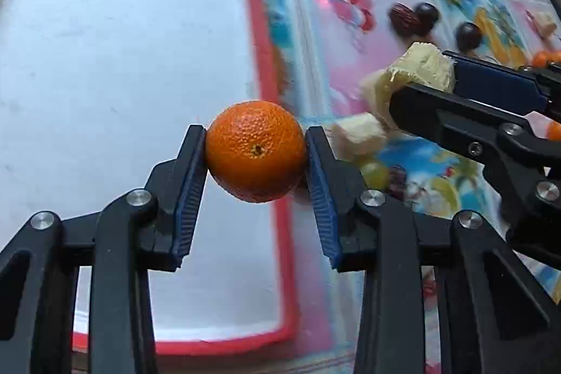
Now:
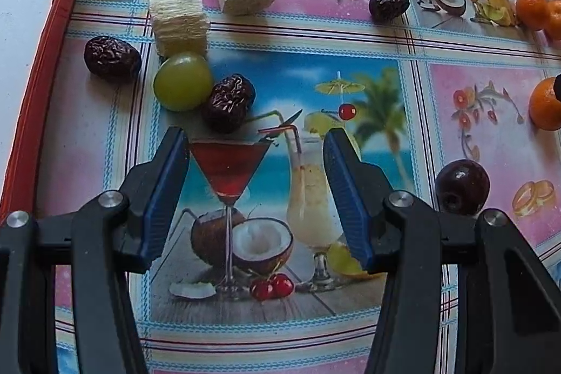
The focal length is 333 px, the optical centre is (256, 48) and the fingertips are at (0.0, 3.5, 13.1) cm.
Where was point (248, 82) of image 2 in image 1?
[402, 168]
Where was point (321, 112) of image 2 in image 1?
[437, 176]
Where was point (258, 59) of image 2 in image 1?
[397, 147]
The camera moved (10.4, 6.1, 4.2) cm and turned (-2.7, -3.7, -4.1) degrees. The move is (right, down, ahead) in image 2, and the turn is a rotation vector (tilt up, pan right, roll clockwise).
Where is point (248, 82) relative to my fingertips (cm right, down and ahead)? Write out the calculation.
Match in image 1: (402, 168)
Lens distortion: too large to triangulate
Depth by eye ≈ 14.0 cm
Right of the camera = (x − centre x) × depth ÷ focal length = (248 − 256) × 14.0 ÷ 333 = -0.3 cm
Down from the camera = (y − centre y) × depth ÷ focal length = (82 − 48) × 14.0 ÷ 333 = 1.4 cm
Offset = (right, down, depth) − fingertips = (-0.3, 1.4, 14.0) − (0.0, 3.5, 13.1) = (-0.3, -2.1, 0.9) cm
Between the fingers? maybe
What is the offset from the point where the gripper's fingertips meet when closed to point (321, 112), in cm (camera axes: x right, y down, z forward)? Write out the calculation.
Match in image 1: (437, 176)
Lens distortion: too large to triangulate
Depth by eye ≈ 15.2 cm
Right of the camera ≈ 3.1 cm
Down from the camera ≈ 3.0 cm
Offset = (right, down, depth) − fingertips = (3.1, 3.0, 15.2) − (0.0, 3.5, 13.1) = (3.1, -0.5, 2.1) cm
Between the fingers? no
